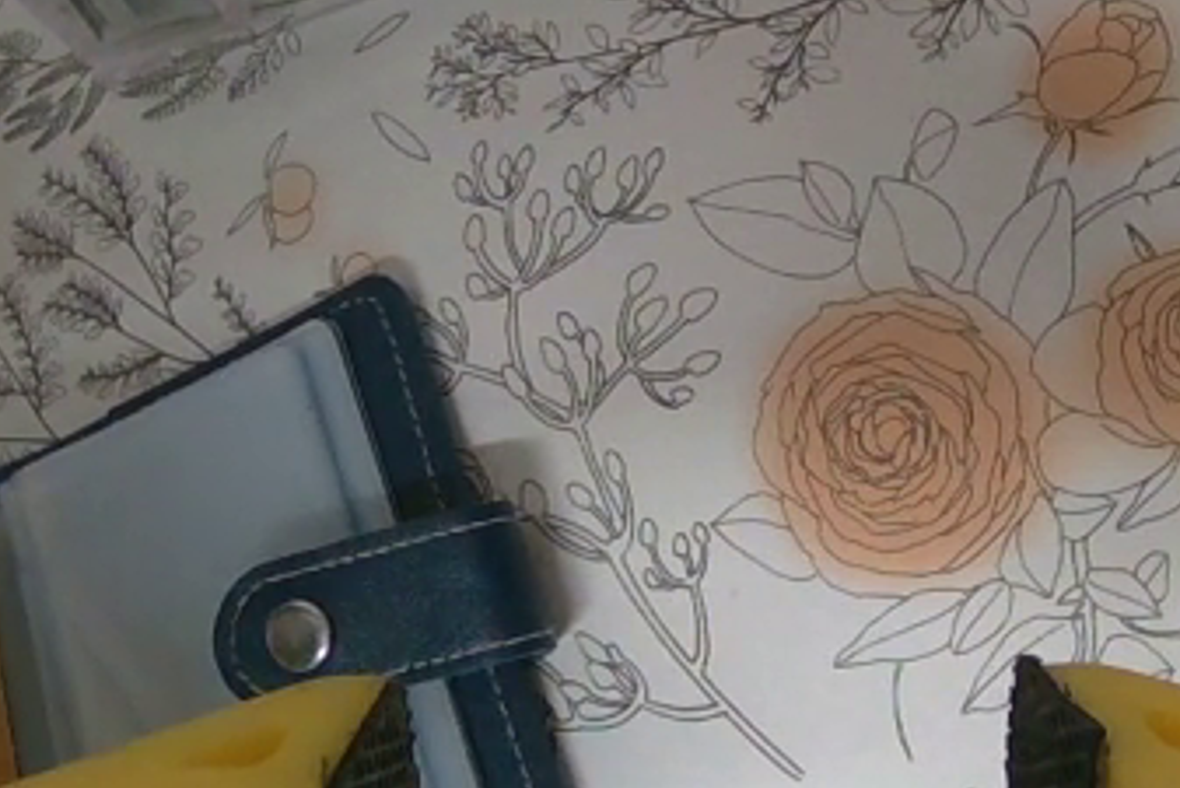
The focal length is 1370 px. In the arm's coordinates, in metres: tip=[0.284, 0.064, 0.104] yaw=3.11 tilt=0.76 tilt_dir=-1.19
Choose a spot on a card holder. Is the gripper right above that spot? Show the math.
Card holder: pixel (271, 527)
Spot straight below the gripper: (960, 647)
Error right in the image ≈ -0.104 m
Error up in the image ≈ 0.017 m
Image right, in the arm's axes = (cos(yaw), sin(yaw)) = (cos(3.11), sin(3.11)) = (-1.000, 0.032)
Image up, in the arm's axes = (-sin(yaw), cos(yaw)) = (-0.032, -1.000)
Move = error right × image right + error up × image up = -0.104 × (-1.000, 0.032) + 0.017 × (-0.032, -1.000) = (0.103, -0.020) m
Target = tip + move = (0.284, 0.064) + (0.103, -0.020) = (0.387, 0.044) m
Distance to move = √(0.103² + (-0.020)²) = 0.105 m
Lined up (within 0.02 m)? 0.105 ≥ 0.02, so no
